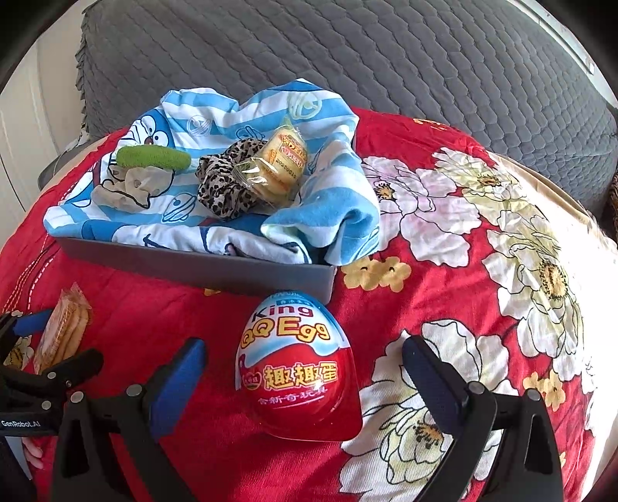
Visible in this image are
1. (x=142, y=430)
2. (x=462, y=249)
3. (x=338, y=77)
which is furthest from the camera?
(x=338, y=77)

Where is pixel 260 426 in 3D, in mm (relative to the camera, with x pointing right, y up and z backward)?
(-20, -66, -83)

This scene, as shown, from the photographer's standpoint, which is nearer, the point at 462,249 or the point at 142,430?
the point at 142,430

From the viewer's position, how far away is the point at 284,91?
204 millimetres

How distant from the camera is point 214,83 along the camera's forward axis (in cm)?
39.1

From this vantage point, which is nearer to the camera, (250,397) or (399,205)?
(250,397)

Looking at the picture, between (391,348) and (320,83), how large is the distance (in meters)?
0.519

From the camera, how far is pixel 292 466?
7.9 cm

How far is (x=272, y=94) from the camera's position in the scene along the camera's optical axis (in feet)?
0.691

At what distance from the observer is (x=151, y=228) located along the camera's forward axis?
0.411 ft

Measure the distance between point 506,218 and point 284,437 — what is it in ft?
0.839

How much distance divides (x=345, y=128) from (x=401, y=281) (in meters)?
0.154

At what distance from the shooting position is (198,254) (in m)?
0.115

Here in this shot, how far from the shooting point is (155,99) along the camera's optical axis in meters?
0.400

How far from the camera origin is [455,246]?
150 mm

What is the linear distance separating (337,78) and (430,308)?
50.0 centimetres

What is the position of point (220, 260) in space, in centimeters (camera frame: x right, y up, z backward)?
(-4.4, 0.5, -11.4)

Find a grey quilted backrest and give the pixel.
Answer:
(347, 58)

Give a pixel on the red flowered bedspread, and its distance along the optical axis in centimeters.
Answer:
(482, 239), 15.5 centimeters
